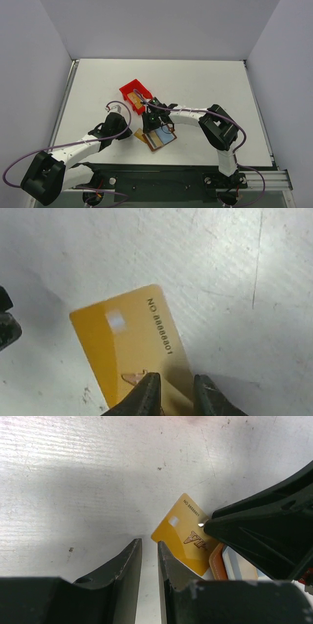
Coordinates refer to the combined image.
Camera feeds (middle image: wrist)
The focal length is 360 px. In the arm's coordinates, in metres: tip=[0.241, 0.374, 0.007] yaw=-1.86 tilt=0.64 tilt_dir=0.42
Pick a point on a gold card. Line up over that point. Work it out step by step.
Gold card: pixel (121, 338)
Where the gripper would land: (182, 376)
Offset right in the picture ~ -0.030 m
Offset up in the picture ~ 0.012 m
Picture right, in the arm's axes = (cos(yaw), sin(yaw)) = (cos(-1.86), sin(-1.86)) = (-0.285, -0.958)
Picture up, in the arm's axes = (-sin(yaw), cos(yaw)) = (0.958, -0.285)
Move = offset right * picture right + offset up * picture up = -0.030 * (-0.285, -0.958) + 0.012 * (0.958, -0.285) = (0.020, 0.025) m
Goal = tip + move = (0.241, 0.374) + (0.020, 0.025) = (0.261, 0.399) m
Distance to move = sqrt(0.020**2 + 0.025**2) = 0.032 m
Lined up already (within 0.02 m)? 0.032 >= 0.02, so no
